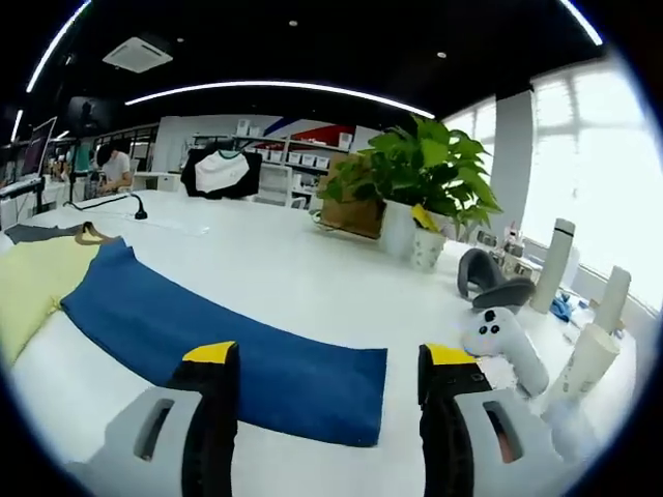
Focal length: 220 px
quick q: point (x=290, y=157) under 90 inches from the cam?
no

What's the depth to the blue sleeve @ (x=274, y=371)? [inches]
about 5.3 inches

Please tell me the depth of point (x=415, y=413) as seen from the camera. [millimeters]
about 112 millimeters

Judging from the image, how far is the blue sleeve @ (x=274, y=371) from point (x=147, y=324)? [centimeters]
about 11.8 centimeters

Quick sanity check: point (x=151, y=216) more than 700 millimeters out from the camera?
no

